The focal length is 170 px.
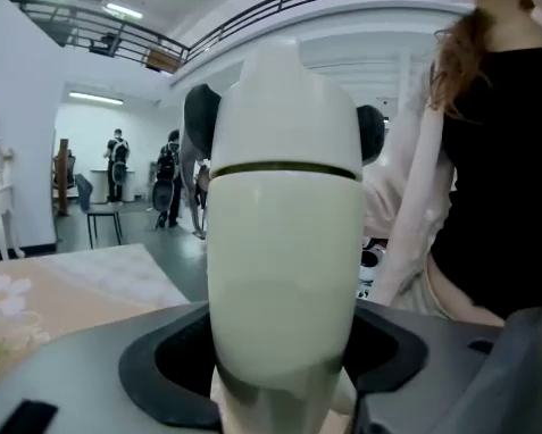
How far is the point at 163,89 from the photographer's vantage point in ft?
8.82

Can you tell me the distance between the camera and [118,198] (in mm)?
3164

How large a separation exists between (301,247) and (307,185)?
0.02 metres

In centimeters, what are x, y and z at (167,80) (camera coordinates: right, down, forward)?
(-213.6, -279.2, 265.8)

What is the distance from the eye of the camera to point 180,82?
2533 mm

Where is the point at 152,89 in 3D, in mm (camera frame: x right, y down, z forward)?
(-2379, -2543, 2572)

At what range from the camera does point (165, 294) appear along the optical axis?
0.33 m

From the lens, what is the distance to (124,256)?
0.42 m

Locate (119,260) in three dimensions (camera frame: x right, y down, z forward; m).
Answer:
(-0.433, 0.125, 0.395)

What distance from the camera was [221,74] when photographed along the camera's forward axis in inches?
76.68

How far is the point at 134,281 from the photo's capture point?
13.35 inches

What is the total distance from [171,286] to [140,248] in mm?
247

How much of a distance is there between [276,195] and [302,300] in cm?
3.9

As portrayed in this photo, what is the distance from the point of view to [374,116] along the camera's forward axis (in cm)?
7.5

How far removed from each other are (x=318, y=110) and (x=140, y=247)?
0.65 m

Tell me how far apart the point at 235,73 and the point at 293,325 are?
8.955 feet

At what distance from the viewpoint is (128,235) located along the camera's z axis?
208.9cm
